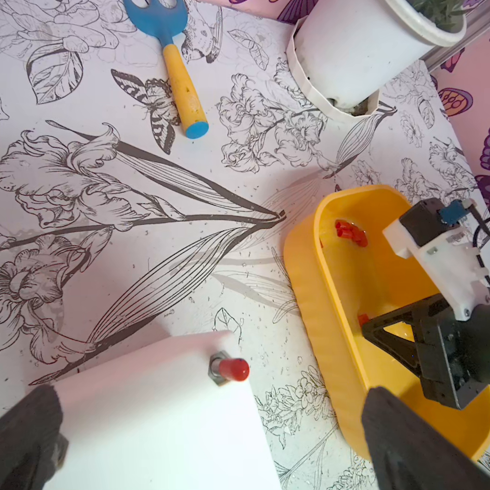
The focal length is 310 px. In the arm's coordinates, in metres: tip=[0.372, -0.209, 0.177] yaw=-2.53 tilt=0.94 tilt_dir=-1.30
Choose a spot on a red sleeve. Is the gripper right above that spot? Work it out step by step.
Red sleeve: at (228, 368)
Going straight down, the gripper lands at: (161, 393)
Offset right in the image ≈ 0.027 m
Offset up in the image ≈ 0.009 m
Image right, in the arm's axes = (cos(yaw), sin(yaw)) = (cos(-2.53), sin(-2.53)) = (-0.819, -0.574)
Image up, in the arm's axes = (-sin(yaw), cos(yaw)) = (0.574, -0.819)
Move = offset right × image right + offset up × image up = 0.027 × (-0.819, -0.574) + 0.009 × (0.574, -0.819) = (-0.017, -0.023) m
New position = tip + move = (0.372, -0.209) + (-0.017, -0.023) = (0.355, -0.232) m
Length of the move = √((-0.017)² + (-0.023)²) = 0.029 m
Lined up (within 0.02 m)? 0.029 ≥ 0.02, so no
